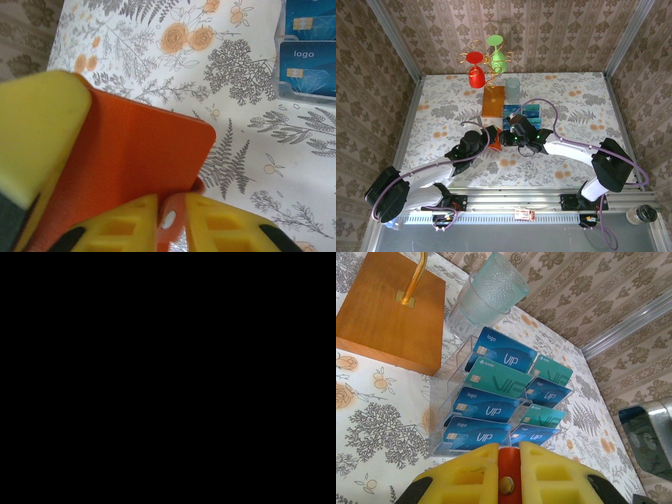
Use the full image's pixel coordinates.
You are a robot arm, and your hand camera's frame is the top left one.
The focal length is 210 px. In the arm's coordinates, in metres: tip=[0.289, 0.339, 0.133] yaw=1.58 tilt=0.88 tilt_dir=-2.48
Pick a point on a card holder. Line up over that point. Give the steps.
Card holder: pixel (311, 88)
Spot straight below the gripper: (172, 204)
Gap right in the picture ≈ 0.060 m
Gap up in the picture ≈ 0.073 m
Picture right, in the arm's axes = (cos(yaw), sin(yaw)) = (cos(1.58), sin(1.58)) = (-0.009, 1.000)
Picture up, in the arm's axes = (-sin(yaw), cos(yaw)) = (-1.000, -0.009)
Move = gap right * picture right + gap up * picture up = 0.060 * (-0.009, 1.000) + 0.073 * (-1.000, -0.009) = (-0.074, 0.059) m
Goal = tip + move = (0.289, 0.339) + (-0.074, 0.059) = (0.215, 0.398) m
Distance to move = sqrt((-0.074)^2 + 0.059^2) = 0.095 m
Lined up before moving (within 0.02 m)? 0.095 >= 0.02, so no
